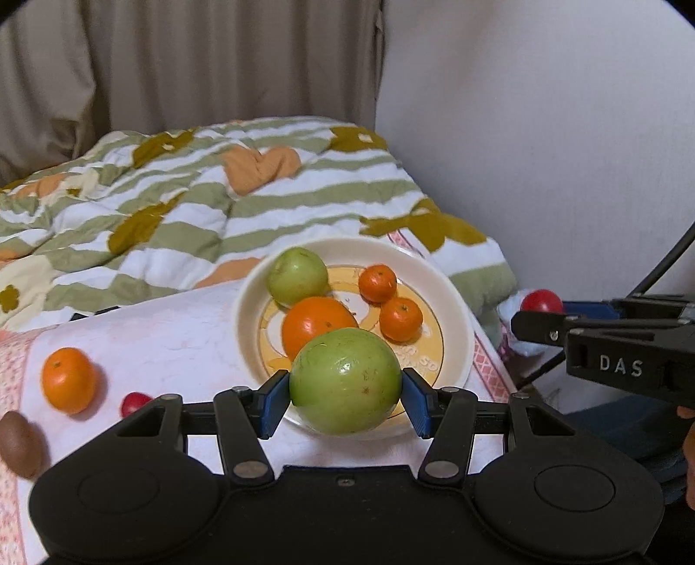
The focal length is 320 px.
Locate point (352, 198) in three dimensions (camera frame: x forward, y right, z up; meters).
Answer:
(0.735, 0.013, 0.244)

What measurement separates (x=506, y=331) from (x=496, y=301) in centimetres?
20.3

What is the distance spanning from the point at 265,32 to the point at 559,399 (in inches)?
60.03

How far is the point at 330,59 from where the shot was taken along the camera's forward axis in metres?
1.056

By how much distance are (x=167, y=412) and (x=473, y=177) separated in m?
0.906

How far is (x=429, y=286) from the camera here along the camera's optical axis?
0.308 meters

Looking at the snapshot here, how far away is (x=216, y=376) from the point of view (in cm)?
24.7

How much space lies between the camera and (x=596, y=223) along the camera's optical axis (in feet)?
1.617

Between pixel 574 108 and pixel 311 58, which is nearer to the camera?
pixel 574 108

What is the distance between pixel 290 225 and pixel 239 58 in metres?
0.852

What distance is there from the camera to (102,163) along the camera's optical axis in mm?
755

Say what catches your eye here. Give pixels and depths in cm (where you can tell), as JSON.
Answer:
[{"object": "small red fruit", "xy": [134, 402]}, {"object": "loose tangerine", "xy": [68, 379]}, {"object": "big green fruit", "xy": [345, 380], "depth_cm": 12.1}, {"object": "cream plate", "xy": [456, 322], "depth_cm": 27.8}, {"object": "brown fruit", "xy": [20, 443]}, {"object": "smaller green fruit", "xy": [296, 275], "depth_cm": 26.3}]

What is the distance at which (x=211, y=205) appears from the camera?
0.637 m

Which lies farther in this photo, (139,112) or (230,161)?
(139,112)

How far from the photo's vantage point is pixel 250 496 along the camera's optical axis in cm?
5.4

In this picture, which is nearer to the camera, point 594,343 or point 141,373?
point 594,343

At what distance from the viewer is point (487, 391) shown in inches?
10.25

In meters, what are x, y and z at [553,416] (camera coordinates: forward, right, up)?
(0.081, 0.064, -0.035)
